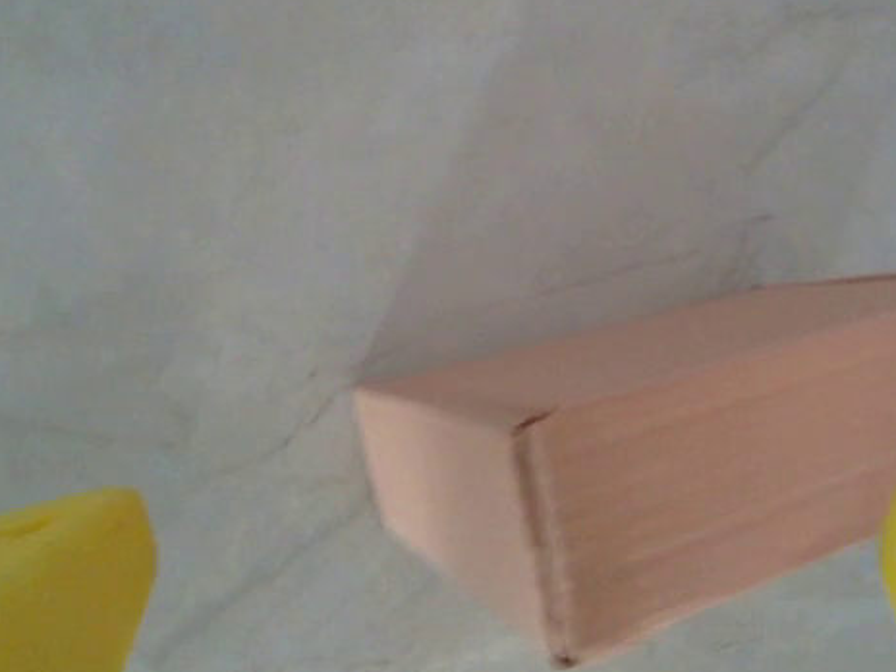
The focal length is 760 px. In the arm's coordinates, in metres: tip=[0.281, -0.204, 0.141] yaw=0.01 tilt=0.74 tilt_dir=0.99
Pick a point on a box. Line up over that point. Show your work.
Box: at (607, 479)
Where the gripper would land: (299, 430)
Offset right in the image ~ 0.028 m
Offset up in the image ~ 0.000 m
Image right, in the arm's axes = (cos(yaw), sin(yaw)) = (cos(0.01), sin(0.01)) = (1.000, 0.010)
Image up, in the arm's axes = (-sin(yaw), cos(yaw)) = (-0.010, 1.000)
Move = offset right * image right + offset up * image up = 0.028 * (1.000, 0.010) + 0.000 * (-0.010, 1.000) = (0.028, 0.000) m
Goal = tip + move = (0.281, -0.204) + (0.028, 0.000) = (0.309, -0.204) m
Distance to move = sqrt(0.028**2 + 0.000**2) = 0.028 m
Lined up to begin with (within 0.02 m)? 0.028 >= 0.02, so no
